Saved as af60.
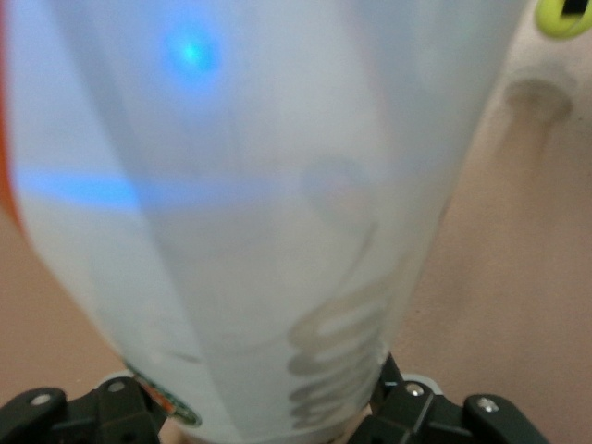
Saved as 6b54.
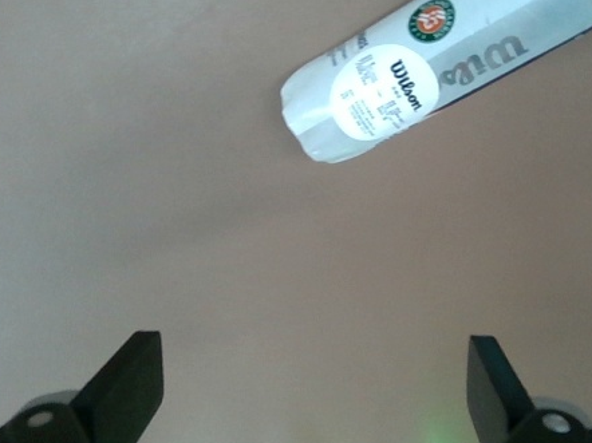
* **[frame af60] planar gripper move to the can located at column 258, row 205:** Left: 1.0 cm / up: 7.1 cm.
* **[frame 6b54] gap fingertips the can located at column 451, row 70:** 21.3 cm.
